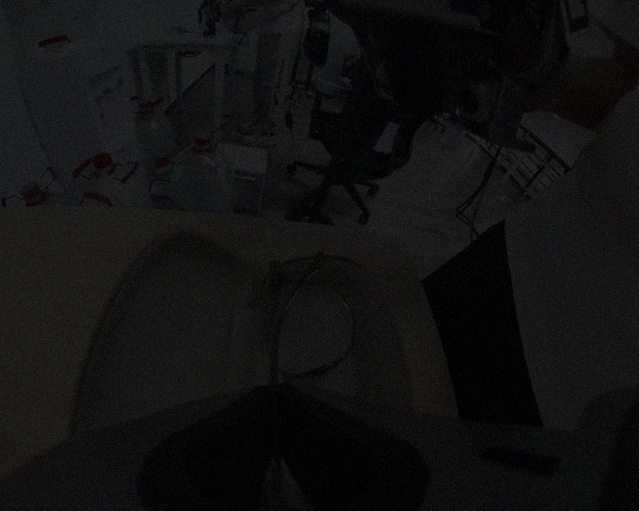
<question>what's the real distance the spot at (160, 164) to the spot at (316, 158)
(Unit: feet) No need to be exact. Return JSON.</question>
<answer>{"answer_ft": 4}</answer>
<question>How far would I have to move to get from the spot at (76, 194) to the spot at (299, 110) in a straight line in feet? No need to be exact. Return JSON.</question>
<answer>{"answer_ft": 8}</answer>
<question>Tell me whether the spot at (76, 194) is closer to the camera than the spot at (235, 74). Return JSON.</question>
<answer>{"answer": true}</answer>
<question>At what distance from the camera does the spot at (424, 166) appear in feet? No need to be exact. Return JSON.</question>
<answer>{"answer_ft": 8}</answer>
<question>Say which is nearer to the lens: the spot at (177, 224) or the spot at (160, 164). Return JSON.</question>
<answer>{"answer": "spot at (177, 224)"}</answer>
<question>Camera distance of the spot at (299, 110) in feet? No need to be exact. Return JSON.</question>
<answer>{"answer_ft": 8}</answer>
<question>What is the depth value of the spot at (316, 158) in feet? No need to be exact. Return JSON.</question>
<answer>{"answer_ft": 6}</answer>
